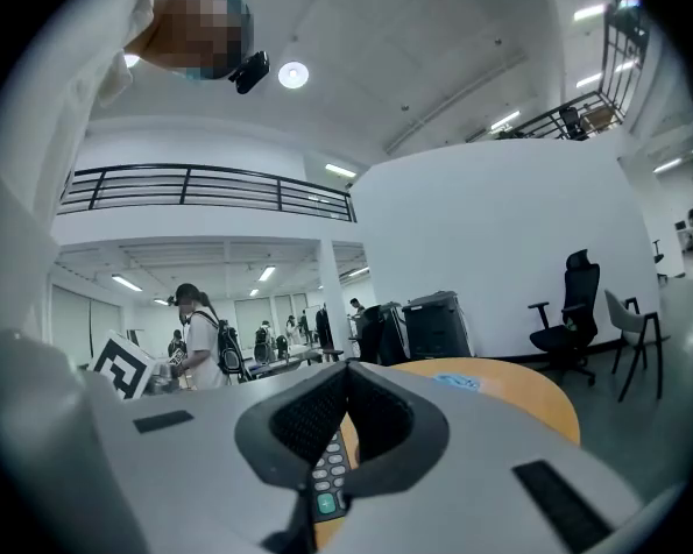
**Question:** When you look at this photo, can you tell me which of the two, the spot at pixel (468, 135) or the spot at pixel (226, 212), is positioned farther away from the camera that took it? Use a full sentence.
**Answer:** Between the spot at pixel (468, 135) and the spot at pixel (226, 212), the more distant from the lens is the spot at pixel (468, 135).

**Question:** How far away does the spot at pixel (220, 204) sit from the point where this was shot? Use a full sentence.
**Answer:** The spot at pixel (220, 204) appears at a camera distance of 7.1 ft.

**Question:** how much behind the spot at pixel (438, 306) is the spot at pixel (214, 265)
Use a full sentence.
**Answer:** From the viewpoint, the spot at pixel (214, 265) is farther than the spot at pixel (438, 306) by approximately 4.5 ft.

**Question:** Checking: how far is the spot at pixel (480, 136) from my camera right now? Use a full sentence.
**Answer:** Looking through the camera, the spot at pixel (480, 136) is about 12.8 ft away.

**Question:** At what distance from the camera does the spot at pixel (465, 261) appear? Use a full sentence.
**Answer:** Along the camera's viewing axis, the spot at pixel (465, 261) is 6.0 ft out.

